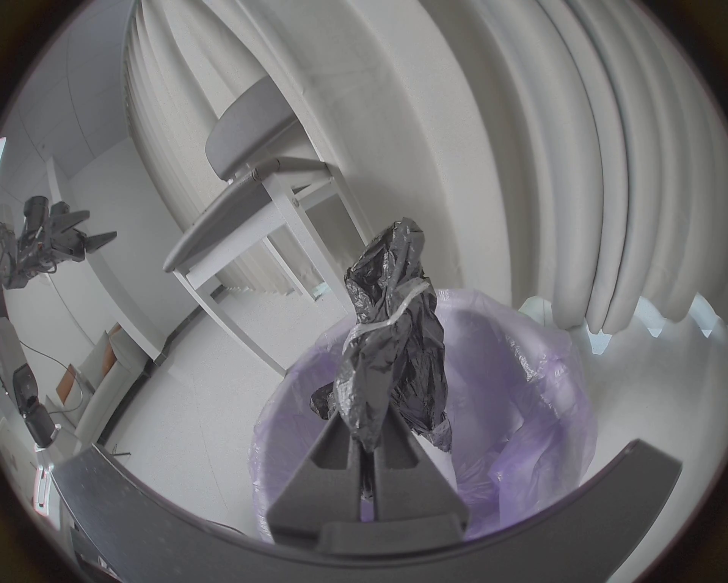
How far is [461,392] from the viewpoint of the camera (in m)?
0.166

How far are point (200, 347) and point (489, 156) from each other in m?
1.795

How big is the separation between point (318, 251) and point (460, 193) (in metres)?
0.249

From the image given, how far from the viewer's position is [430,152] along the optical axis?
0.955ft

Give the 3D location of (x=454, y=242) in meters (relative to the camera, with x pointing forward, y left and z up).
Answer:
(0.387, -0.193, 0.106)

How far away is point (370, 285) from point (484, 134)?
0.243 m

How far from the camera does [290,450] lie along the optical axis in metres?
0.137

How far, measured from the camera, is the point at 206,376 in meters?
0.801

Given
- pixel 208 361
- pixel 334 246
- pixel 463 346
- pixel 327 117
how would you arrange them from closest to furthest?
pixel 463 346
pixel 327 117
pixel 334 246
pixel 208 361

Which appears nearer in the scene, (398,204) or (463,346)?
(463,346)

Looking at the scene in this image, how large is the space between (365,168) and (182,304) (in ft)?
9.545

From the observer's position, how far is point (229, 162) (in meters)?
0.497

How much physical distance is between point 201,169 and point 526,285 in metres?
1.247

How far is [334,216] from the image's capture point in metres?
0.648

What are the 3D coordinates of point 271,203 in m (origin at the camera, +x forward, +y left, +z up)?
(0.254, 0.134, 0.129)

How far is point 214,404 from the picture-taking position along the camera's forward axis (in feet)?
1.966

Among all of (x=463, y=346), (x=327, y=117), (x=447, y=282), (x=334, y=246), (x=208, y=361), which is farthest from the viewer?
(x=208, y=361)

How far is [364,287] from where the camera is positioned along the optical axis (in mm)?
94

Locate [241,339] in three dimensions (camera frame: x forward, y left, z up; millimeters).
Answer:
(463, 325, -125)

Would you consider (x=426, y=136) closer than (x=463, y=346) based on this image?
No

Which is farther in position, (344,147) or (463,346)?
(344,147)

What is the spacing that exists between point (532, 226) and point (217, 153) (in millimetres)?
886

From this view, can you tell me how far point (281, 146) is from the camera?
521mm
